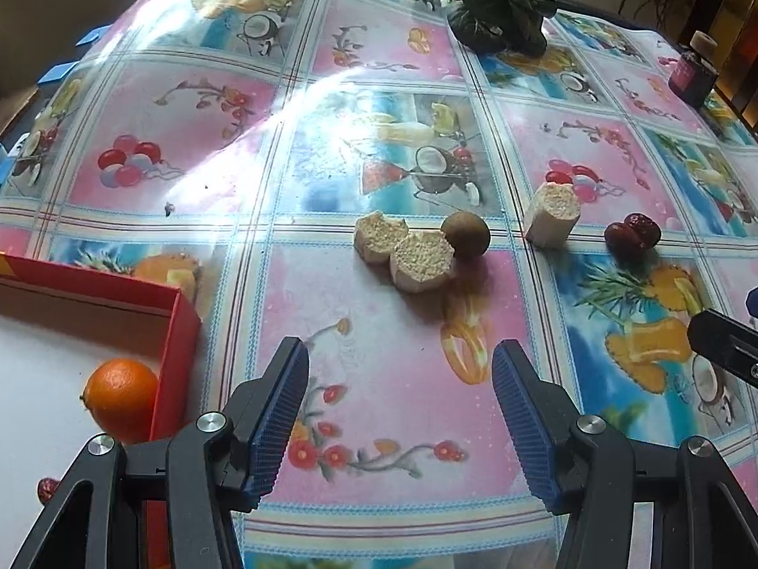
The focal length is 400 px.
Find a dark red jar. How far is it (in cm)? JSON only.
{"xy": [692, 68], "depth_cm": 34.3}
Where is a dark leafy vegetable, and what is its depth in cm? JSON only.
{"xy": [493, 4], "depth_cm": 32.8}
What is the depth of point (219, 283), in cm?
18.1
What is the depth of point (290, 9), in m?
0.299
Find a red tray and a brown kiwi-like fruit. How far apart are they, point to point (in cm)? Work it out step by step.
Red tray: at (173, 341), depth ≈ 13.5 cm
Brown kiwi-like fruit: at (466, 233), depth ≈ 18.9 cm
Gap across the image ≈ 12.9 cm
Depth gap = 18.9 - 13.5 = 5.4 cm
Distance = √(gap across the image² + depth gap²) = √(12.9² + 5.4²) = 14.0 cm
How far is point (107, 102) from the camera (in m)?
0.212
